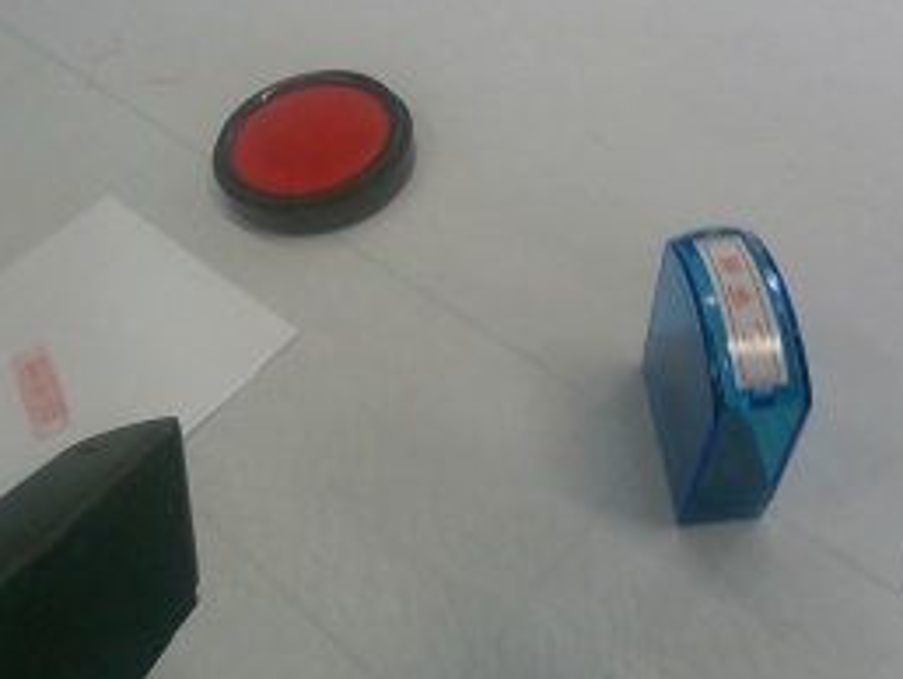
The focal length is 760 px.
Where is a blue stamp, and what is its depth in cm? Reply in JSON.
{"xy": [722, 369], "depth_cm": 14.9}
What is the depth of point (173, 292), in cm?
24.6
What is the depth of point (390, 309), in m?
0.233
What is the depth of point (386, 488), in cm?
20.3
